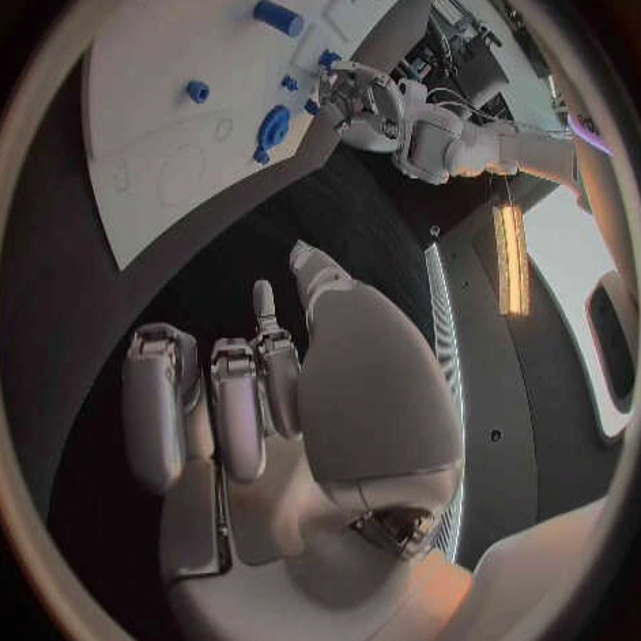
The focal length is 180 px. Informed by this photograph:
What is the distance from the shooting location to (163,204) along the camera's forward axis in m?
0.136

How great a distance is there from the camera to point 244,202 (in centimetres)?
33.0

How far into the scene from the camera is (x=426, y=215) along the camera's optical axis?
2.433 metres

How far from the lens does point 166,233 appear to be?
17.5 cm

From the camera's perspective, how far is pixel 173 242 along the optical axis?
0.657 feet

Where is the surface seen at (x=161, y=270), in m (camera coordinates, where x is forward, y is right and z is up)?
(0.203, -0.230, 0.059)

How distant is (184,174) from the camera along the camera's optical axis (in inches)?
5.38

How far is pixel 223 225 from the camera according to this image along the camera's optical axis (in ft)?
1.022

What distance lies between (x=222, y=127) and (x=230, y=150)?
1.64 inches

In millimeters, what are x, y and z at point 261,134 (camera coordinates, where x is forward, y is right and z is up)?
(197, -79, 207)

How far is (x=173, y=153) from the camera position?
0.346 ft

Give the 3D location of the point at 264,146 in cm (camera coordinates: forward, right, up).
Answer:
(21.8, -8.1, 20.6)

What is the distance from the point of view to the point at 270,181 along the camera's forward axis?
37.4 centimetres
